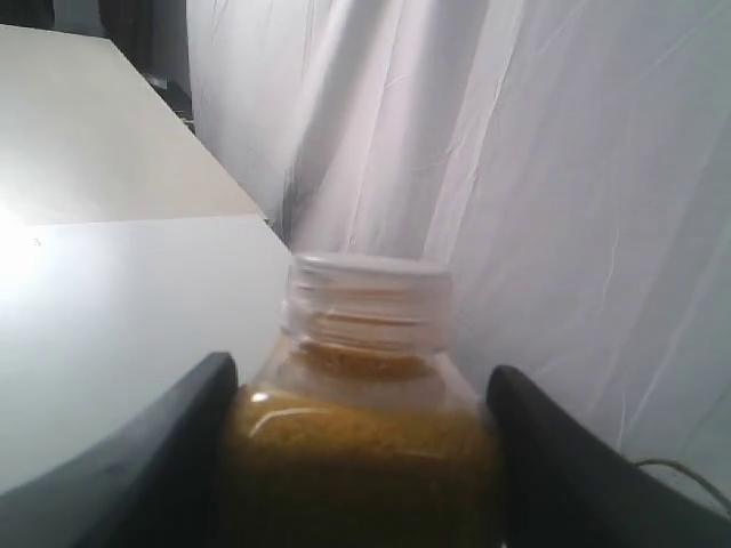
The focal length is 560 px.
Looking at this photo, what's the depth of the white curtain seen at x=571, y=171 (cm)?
About 64.4 centimeters.

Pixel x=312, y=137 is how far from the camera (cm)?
Pixel x=312, y=137 sits about 115.5 centimeters away.

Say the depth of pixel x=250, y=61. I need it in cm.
That's 139.0 centimeters.

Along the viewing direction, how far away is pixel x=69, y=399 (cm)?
Its depth is about 62.9 centimeters.

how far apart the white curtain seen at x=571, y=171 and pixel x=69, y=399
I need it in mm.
Approximately 618 millimeters.

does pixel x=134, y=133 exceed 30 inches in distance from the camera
Yes.

